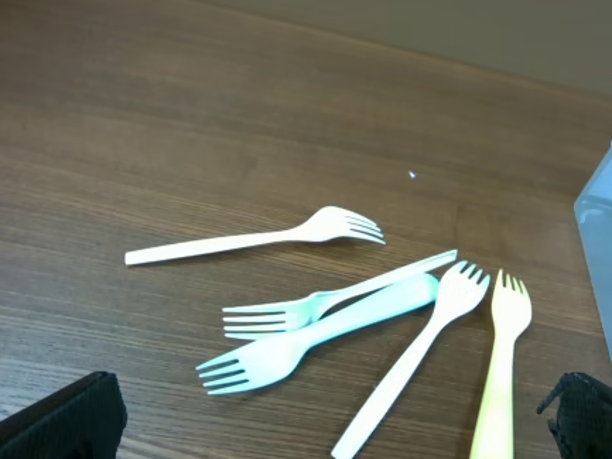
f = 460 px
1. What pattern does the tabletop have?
It has a streaky brown wood-grain pattern.
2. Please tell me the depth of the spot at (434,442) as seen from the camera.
about 22.5 cm
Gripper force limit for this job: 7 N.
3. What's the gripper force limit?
7 N.
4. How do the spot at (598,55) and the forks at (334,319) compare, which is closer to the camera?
the forks at (334,319)
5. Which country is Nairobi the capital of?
Nairobi is the capital of Kenya.
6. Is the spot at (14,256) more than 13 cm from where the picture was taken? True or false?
true
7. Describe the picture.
Five pale forks lie on a brown wood-grain surface, with dark gripper fingers at the lower corners and part of a light bluish object at the right edge.
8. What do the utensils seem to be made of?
Plastic, by the look of them.
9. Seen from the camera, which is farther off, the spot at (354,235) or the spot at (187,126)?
the spot at (187,126)
